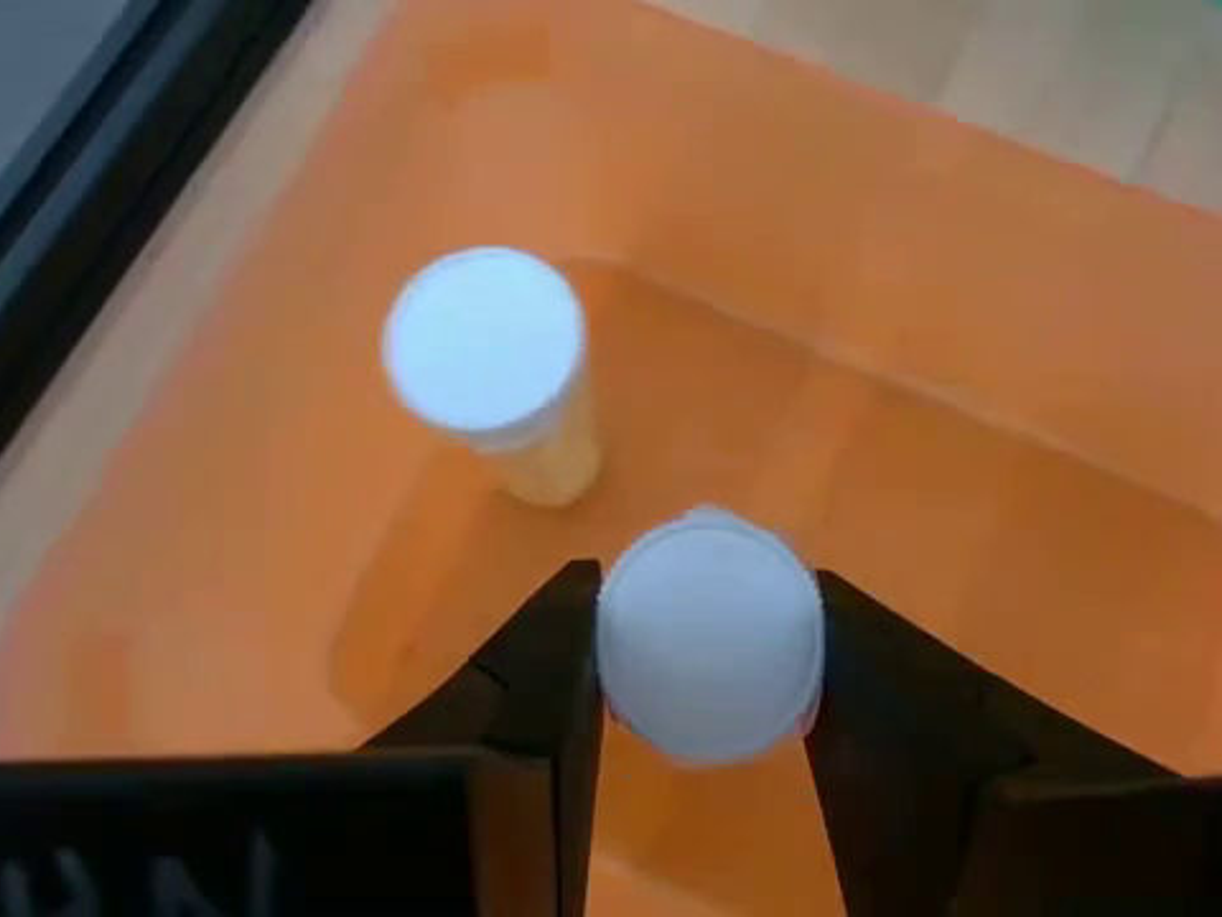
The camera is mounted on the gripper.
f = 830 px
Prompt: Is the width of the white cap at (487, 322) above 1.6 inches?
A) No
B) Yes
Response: A

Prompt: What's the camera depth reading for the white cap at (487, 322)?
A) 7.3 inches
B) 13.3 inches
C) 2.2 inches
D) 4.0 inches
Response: D

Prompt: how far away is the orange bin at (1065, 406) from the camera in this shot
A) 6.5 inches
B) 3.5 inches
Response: A

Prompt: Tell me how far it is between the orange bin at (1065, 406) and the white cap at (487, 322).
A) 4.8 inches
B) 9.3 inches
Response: A

